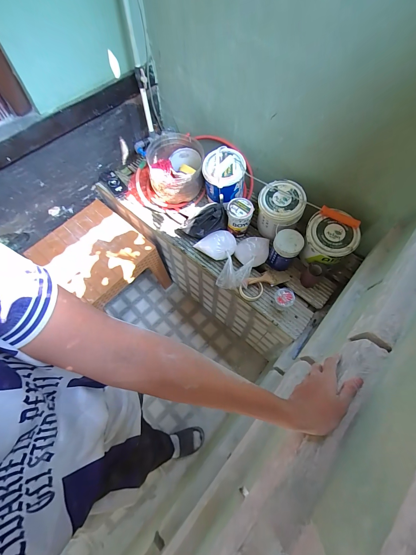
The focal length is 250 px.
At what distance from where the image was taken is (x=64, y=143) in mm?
1006

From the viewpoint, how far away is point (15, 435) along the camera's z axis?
25.7 centimetres

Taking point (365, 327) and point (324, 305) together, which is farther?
point (324, 305)

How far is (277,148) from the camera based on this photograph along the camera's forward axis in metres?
1.089

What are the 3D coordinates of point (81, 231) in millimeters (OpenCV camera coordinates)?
(-618, -225, 1241)

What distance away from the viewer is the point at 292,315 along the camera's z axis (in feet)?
3.380

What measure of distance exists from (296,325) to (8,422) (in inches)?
37.10

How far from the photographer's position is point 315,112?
893mm

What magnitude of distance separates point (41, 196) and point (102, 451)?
1.077 metres

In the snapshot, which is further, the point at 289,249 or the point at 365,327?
the point at 289,249

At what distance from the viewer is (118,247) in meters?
1.225

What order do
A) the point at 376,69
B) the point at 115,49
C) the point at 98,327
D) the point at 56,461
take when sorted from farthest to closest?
the point at 115,49
the point at 376,69
the point at 56,461
the point at 98,327

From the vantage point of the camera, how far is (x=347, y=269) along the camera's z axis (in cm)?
108.7

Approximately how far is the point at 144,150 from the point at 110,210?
1.130 feet

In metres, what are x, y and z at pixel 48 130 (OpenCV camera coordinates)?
(-0.580, -0.533, 0.918)

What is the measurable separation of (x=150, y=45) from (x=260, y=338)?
137.4cm

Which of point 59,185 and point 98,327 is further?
point 59,185

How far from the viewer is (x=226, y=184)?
41.94 inches

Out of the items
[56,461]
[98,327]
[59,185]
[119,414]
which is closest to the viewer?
[98,327]

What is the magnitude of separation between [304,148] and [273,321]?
716mm

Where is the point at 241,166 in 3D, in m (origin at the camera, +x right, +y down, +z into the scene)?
(0.143, -0.468, 1.070)

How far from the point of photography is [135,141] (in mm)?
1262

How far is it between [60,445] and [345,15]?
3.562 feet
